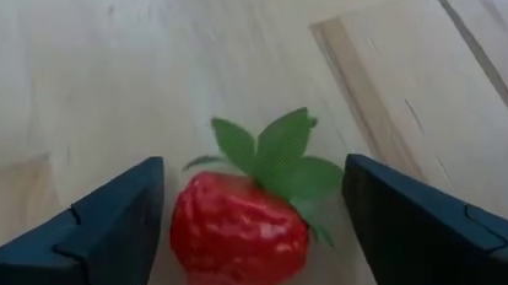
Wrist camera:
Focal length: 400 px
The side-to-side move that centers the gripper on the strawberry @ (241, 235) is 0.7 cm to the left.
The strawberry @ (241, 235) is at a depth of 8.5 cm.
